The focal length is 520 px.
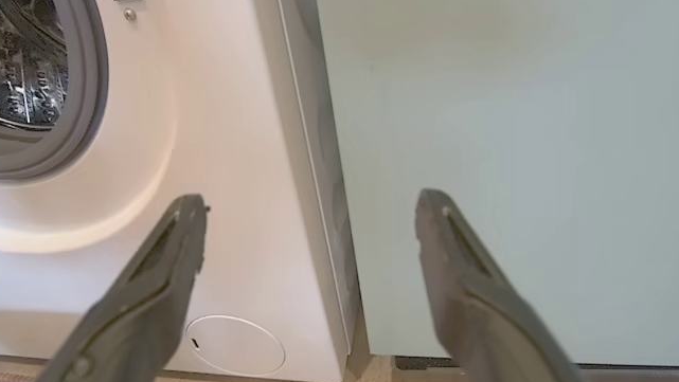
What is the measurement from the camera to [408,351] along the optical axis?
54.9cm

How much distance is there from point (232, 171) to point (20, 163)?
22.2 centimetres

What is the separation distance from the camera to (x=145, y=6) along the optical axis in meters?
0.352

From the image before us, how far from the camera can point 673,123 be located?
35.6 cm

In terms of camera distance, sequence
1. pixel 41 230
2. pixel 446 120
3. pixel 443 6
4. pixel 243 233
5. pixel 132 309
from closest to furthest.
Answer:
pixel 132 309, pixel 443 6, pixel 446 120, pixel 243 233, pixel 41 230

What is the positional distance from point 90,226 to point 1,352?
328 mm

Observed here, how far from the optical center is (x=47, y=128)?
491mm

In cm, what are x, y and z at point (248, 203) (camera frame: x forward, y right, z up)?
(44.0, -7.7, -1.2)

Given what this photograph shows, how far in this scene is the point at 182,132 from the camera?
1.316 ft

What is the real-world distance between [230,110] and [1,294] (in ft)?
1.360

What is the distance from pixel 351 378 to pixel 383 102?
388 mm

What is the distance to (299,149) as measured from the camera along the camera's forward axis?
1.338 ft

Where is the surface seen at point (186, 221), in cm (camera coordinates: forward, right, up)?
(9.5, -2.8, -0.6)

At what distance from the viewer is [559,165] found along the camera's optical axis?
1.270 ft

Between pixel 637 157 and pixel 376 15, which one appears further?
pixel 637 157

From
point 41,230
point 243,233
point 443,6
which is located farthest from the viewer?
point 41,230

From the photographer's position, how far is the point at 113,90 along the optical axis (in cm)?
40.7

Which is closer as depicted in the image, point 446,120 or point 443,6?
point 443,6

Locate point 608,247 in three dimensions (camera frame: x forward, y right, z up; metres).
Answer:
(0.431, 0.212, -0.044)

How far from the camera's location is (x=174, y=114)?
39.8 cm

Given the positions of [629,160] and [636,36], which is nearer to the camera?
[636,36]

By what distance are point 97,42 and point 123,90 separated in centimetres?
4.2

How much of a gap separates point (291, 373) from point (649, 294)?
0.362 meters
